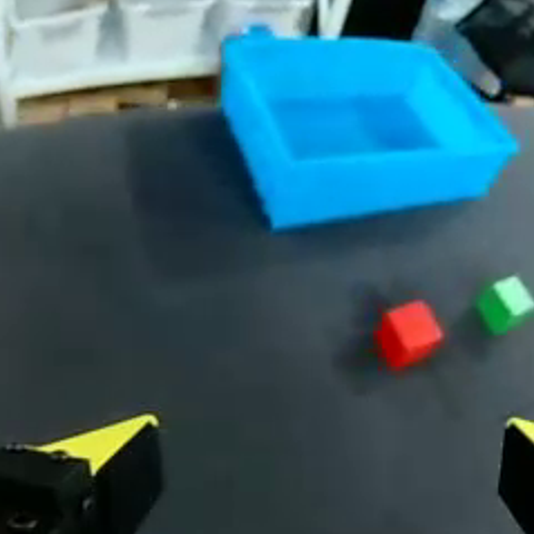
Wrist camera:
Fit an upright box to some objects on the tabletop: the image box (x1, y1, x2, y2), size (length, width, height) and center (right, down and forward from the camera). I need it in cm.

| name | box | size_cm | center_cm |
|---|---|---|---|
| red cube | [375, 302, 445, 369] | [3.4, 3.3, 2.7] | [9.3, 4.8, 30.3] |

